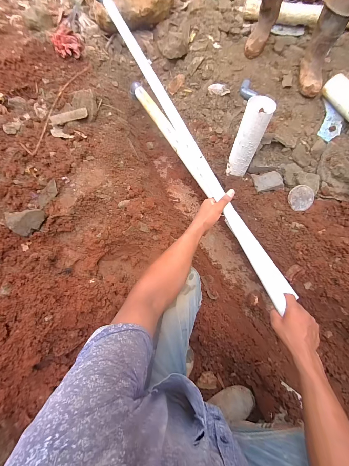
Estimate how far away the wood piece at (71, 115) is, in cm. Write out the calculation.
Opposite edges: (50, 122), (87, 112)
Actual size ≈ 17.0 cm
Size in pixels = √((87 - 50)² + (122 - 112)²) = 38 px
Focal length ≈ 210 px
Depth = focal length × actual size / size in pixels = 210 × 17.0 / 38 = 93.9 cm
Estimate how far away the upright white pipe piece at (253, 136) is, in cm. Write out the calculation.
Opposite edges: (266, 96), (229, 175)
Actual size ≈ 33.2 cm
Size in pixels = √((266 - 229)² + (175 - 96)²) = 87 px
Depth = focal length × actual size / size in pixels = 210 × 33.2 / 87 = 80.1 cm
